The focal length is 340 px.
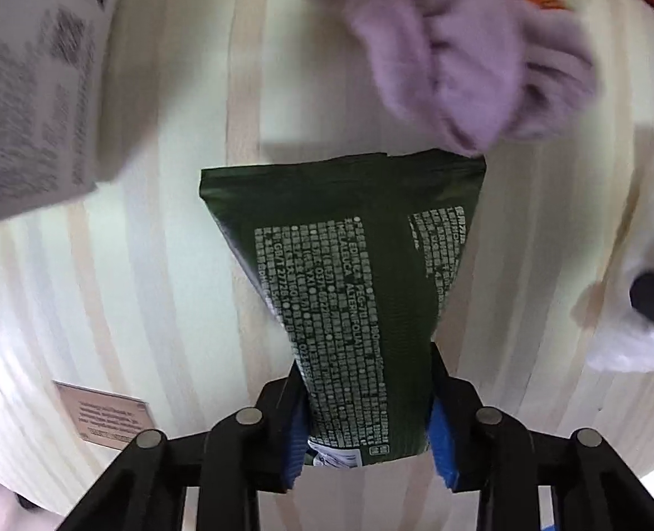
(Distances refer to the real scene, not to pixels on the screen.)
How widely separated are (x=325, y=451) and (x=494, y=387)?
0.105 metres

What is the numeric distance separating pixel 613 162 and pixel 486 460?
0.479 feet

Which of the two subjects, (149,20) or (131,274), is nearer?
(149,20)

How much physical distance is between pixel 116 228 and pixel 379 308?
0.389 ft

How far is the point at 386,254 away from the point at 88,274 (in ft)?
0.466

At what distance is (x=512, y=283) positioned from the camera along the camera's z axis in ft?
0.448

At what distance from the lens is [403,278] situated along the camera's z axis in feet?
0.296

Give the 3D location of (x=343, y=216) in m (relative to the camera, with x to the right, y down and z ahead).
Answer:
(0.004, -0.013, 0.090)

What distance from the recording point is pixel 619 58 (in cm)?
9.4

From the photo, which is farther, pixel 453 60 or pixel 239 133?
pixel 239 133

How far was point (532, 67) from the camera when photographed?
7.4 cm

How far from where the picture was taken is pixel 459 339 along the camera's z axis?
147 mm

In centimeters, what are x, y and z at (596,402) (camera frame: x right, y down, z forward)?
(18.6, 9.9, 17.0)

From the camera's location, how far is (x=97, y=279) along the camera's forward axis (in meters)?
0.139

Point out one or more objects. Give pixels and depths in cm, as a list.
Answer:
- lilac cloth (453, 50): 7.4 cm
- green pouch (358, 273): 8.9 cm

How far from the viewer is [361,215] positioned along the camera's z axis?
0.295 ft

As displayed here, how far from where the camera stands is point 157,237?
0.132 meters
